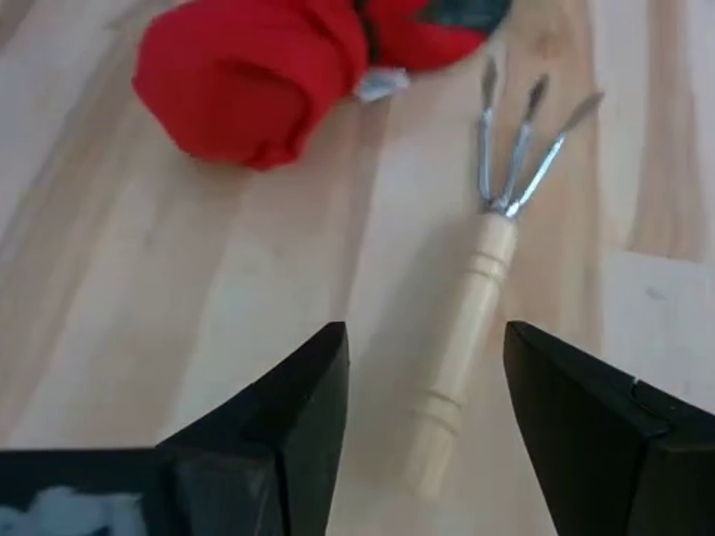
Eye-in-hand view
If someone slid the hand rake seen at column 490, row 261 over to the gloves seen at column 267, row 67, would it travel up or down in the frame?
up
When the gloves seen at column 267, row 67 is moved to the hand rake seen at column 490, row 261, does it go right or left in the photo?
right
